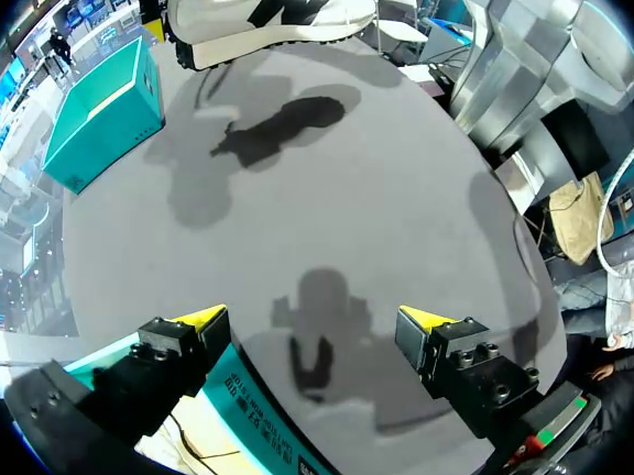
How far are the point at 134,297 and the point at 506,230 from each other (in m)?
0.714

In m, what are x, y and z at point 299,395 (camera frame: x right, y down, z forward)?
(-0.026, 0.227, 0.278)

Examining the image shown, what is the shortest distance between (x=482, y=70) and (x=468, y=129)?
9.53 inches

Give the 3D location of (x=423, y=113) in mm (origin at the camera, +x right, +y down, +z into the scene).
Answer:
(238, -277, 430)

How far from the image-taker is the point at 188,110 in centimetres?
40.1

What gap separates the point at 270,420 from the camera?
228 mm

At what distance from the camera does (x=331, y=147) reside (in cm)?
38.7

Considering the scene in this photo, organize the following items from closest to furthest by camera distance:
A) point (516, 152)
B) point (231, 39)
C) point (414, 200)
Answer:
1. point (231, 39)
2. point (414, 200)
3. point (516, 152)

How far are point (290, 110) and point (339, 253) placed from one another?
29.4 centimetres

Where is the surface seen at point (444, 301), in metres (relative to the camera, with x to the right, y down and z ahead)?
(0.203, 0.106, 0.325)

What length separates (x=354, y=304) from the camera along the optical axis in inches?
12.58

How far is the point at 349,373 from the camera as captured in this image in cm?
29.1

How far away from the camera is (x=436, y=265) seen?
34.0 cm

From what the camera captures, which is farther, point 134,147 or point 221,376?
point 134,147

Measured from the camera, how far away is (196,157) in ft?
1.213

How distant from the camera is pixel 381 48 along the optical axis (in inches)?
57.61

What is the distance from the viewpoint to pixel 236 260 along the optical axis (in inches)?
12.87

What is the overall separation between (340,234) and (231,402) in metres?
0.269

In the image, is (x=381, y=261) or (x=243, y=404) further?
(x=381, y=261)

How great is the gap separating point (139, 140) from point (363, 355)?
595mm

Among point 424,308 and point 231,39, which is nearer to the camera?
point 231,39

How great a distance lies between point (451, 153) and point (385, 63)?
12.67 inches

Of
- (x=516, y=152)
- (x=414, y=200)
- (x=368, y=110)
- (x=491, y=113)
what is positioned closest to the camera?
(x=414, y=200)
